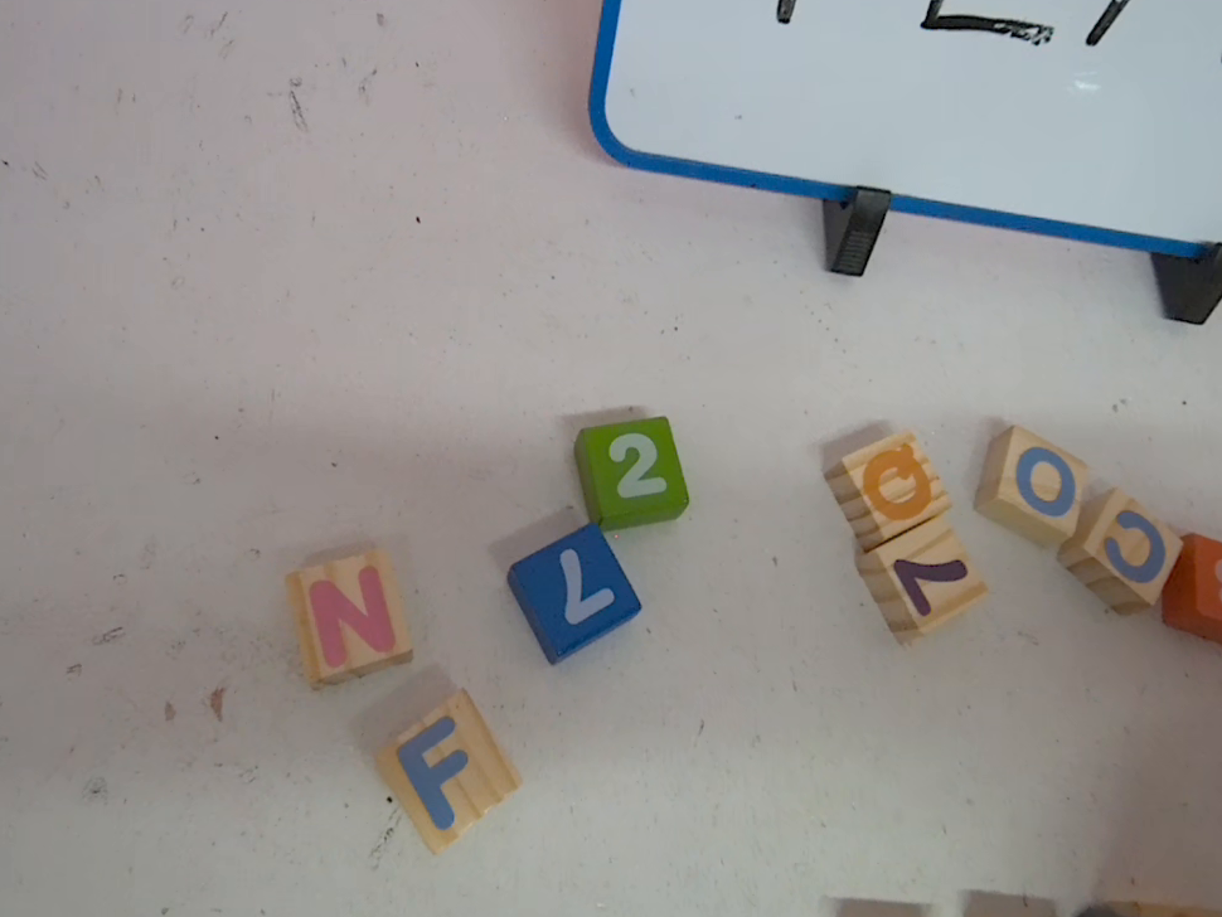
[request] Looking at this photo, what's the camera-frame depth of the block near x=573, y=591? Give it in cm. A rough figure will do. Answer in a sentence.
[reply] From the lens, the block near x=573, y=591 is about 25 cm away.
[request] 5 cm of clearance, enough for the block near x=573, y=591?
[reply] yes
